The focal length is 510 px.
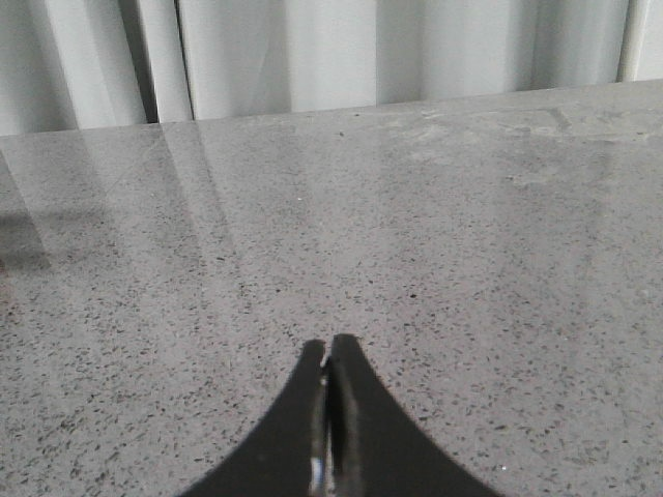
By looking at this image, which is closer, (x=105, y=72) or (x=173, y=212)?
(x=173, y=212)

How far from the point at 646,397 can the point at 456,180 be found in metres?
0.23

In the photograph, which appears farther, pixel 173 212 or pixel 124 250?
pixel 173 212

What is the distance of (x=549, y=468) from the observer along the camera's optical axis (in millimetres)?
176

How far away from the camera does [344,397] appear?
3.41 inches

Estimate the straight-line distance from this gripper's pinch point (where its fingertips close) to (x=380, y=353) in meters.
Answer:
0.12

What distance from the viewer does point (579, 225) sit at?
32.4 centimetres

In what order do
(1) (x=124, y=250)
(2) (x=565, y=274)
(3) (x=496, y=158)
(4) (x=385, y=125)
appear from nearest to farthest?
(2) (x=565, y=274) < (1) (x=124, y=250) < (3) (x=496, y=158) < (4) (x=385, y=125)

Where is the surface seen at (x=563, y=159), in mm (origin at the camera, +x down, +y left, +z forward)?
(-63, -194, 424)

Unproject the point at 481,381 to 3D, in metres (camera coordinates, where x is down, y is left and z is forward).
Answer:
(0.060, -0.064, 0.214)

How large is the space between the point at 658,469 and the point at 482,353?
7.5 centimetres

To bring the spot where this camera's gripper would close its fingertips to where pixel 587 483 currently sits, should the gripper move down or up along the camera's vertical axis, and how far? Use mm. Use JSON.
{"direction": "down", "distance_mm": 50}

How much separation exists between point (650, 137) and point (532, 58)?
0.752 ft

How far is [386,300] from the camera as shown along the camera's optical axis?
0.27m

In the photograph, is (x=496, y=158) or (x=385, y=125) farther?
(x=385, y=125)

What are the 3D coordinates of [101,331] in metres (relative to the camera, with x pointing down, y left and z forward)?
(0.049, 0.118, 0.266)

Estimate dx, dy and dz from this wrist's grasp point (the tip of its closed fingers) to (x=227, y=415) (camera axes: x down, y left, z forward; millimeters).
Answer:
(41, 44, 92)

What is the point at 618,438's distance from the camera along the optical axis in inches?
7.24

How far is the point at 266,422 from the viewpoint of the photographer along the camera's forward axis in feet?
0.26

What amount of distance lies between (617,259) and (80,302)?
0.30m

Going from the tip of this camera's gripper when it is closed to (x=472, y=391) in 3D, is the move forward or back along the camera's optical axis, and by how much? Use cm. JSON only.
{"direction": "forward", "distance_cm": 9.2}

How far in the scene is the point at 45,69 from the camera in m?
0.64

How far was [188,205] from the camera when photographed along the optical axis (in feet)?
1.33

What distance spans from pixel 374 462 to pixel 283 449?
0.01 metres

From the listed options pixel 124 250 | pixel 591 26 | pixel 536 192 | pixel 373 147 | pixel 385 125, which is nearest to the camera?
pixel 124 250

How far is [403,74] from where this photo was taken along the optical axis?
63.1 cm

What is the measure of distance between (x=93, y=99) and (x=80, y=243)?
34.2cm
